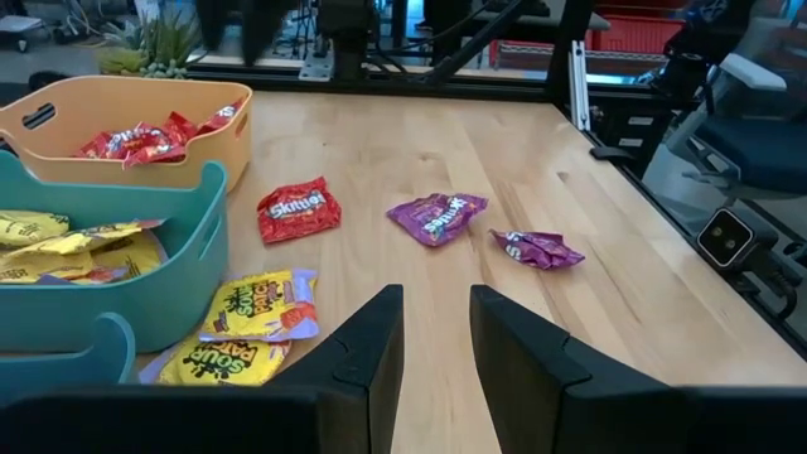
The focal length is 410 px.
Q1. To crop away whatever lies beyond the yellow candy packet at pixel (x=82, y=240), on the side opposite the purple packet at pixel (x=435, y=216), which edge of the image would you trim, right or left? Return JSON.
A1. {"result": "left"}

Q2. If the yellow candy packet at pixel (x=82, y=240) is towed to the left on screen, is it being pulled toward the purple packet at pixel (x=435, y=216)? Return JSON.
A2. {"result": "no"}

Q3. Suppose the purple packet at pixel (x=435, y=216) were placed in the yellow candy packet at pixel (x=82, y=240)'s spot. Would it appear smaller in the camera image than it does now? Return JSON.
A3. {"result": "no"}

